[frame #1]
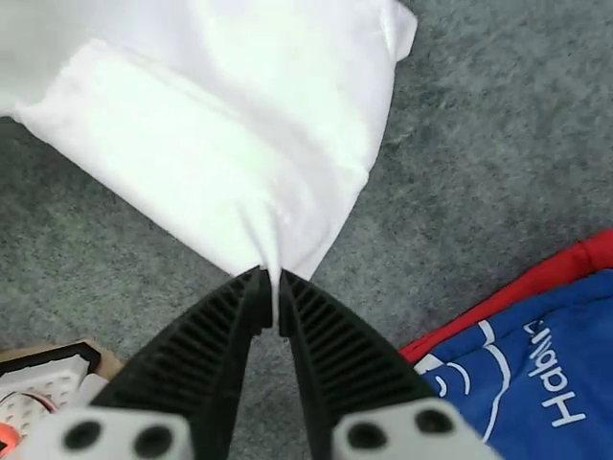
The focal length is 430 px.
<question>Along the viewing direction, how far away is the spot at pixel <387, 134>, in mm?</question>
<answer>244</answer>
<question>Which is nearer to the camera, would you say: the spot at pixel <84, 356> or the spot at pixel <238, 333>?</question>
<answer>spot at pixel <238, 333></answer>
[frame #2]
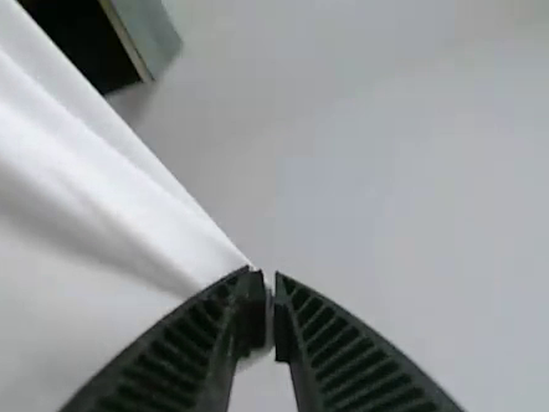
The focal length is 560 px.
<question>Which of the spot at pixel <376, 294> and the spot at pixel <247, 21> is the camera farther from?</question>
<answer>spot at pixel <247, 21></answer>
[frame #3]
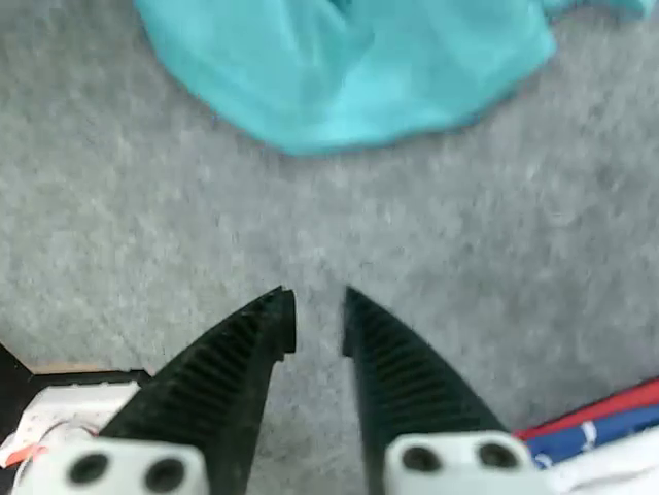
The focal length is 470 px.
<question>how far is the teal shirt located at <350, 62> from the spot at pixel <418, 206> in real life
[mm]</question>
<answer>70</answer>
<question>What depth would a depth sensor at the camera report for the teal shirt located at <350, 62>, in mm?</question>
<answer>194</answer>
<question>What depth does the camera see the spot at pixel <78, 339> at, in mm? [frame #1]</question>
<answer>269</answer>
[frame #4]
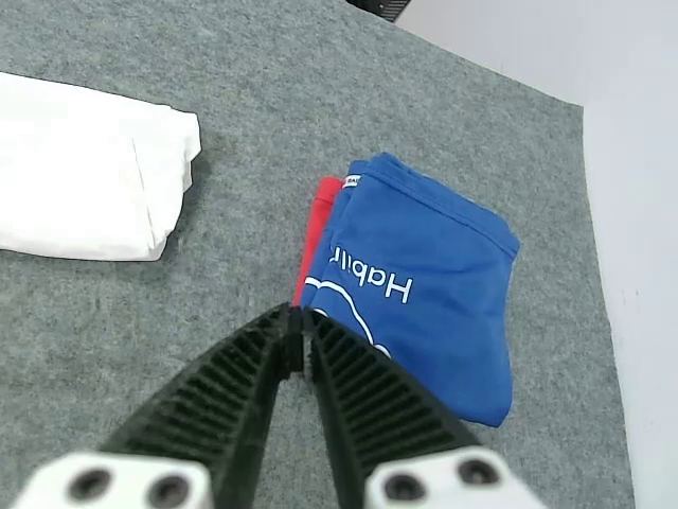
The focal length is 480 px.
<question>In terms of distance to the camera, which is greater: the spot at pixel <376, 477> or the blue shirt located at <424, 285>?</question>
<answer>blue shirt located at <424, 285></answer>
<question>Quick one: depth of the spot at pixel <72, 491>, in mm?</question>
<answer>70</answer>
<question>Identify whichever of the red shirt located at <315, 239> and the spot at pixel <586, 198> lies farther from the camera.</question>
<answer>spot at pixel <586, 198></answer>
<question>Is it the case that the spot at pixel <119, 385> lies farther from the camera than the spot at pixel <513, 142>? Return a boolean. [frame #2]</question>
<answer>false</answer>
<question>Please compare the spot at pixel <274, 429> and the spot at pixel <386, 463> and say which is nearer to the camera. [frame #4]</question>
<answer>spot at pixel <386, 463></answer>
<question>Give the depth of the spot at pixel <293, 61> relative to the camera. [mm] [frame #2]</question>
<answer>893</answer>
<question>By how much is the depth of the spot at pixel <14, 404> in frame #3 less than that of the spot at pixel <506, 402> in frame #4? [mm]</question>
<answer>114</answer>
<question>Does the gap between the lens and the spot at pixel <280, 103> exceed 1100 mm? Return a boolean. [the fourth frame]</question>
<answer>false</answer>
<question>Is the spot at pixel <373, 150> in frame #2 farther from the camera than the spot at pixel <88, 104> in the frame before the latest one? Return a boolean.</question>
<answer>true</answer>
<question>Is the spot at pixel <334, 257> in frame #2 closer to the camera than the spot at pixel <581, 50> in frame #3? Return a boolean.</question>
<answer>false</answer>
